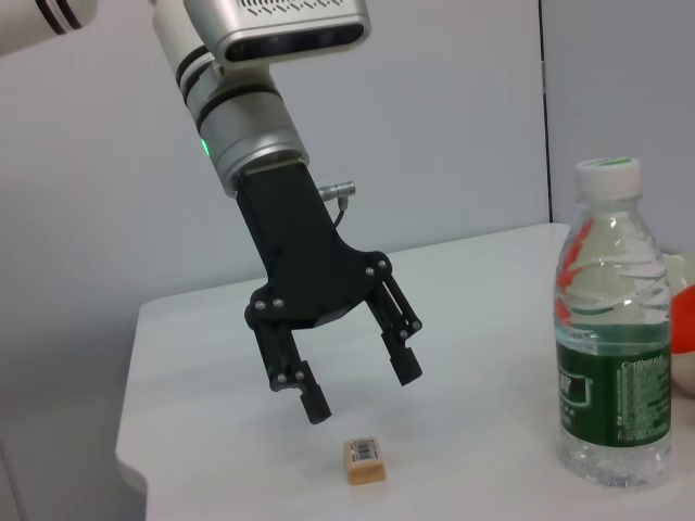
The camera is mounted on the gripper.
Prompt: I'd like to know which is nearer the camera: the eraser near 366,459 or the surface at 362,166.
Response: The eraser near 366,459, by the look of it.

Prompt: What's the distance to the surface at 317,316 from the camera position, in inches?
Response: Maybe 14.6 in.

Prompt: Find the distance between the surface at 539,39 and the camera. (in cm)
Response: 90.5 cm, roughly.

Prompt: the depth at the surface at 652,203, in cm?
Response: Roughly 77.0 cm from the viewpoint.

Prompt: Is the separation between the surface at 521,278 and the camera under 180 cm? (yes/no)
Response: Yes.

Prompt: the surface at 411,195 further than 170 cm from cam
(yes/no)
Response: No.

